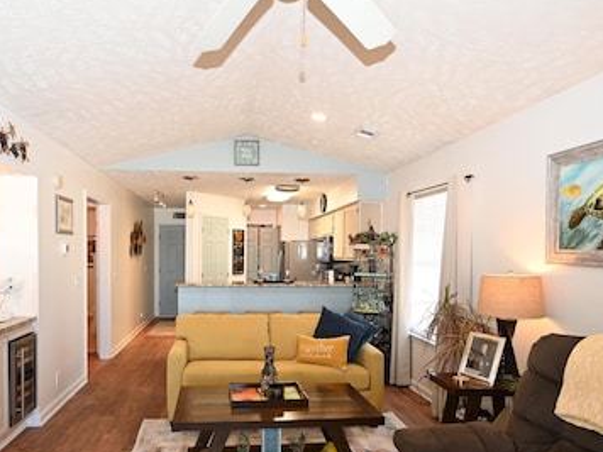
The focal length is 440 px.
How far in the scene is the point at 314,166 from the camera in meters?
5.50

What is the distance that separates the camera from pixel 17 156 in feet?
10.5

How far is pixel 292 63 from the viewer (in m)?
3.26

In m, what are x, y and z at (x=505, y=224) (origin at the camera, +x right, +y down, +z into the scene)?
(1.48, 0.01, 3.49)

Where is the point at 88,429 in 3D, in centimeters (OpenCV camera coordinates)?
(-175, 167, 334)

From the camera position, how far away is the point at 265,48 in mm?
3065

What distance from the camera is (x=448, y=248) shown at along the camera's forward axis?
4.08m

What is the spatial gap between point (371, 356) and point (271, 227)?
543 cm

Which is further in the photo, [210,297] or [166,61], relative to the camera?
[210,297]

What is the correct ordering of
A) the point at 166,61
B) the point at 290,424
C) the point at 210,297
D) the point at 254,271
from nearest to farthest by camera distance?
the point at 290,424 → the point at 166,61 → the point at 210,297 → the point at 254,271

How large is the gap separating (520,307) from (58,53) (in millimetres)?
3177

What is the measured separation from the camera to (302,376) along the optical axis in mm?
3618

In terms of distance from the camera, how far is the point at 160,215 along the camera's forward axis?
9.51 meters

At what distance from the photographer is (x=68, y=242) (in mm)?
4150

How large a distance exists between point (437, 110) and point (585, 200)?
4.18ft

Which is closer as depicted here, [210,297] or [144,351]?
[210,297]

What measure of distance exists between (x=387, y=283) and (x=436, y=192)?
114 centimetres

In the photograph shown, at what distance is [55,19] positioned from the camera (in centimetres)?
226

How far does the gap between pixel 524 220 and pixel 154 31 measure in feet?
8.89

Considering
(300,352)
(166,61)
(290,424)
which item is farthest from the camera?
(300,352)

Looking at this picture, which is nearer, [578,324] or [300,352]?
[578,324]

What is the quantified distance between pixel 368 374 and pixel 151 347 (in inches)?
155

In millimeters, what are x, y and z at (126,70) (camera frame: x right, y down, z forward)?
(-1205, -1044, 3016)
